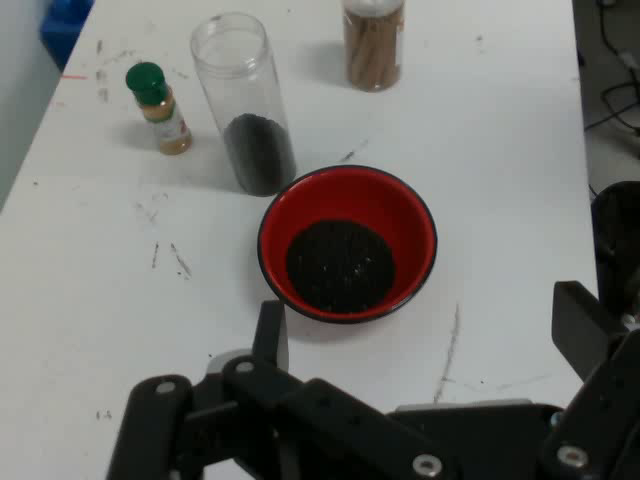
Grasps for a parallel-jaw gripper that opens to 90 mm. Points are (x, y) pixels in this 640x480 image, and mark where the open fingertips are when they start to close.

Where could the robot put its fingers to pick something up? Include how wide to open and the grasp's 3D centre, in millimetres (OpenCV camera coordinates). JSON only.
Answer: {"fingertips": [[126, 109], [181, 87]], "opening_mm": 57, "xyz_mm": [-164, -140, 600]}

